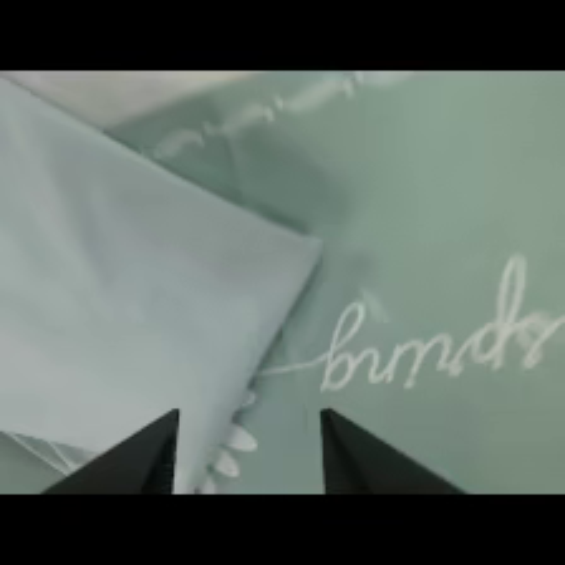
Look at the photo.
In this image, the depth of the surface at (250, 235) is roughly 27.2 centimeters.
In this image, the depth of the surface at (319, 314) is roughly 27.3 centimeters.
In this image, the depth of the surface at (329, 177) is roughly 25.5 centimeters.
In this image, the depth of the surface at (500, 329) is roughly 24.3 centimeters.
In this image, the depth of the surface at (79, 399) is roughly 33.3 centimeters.
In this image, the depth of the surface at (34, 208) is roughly 30.3 centimeters.
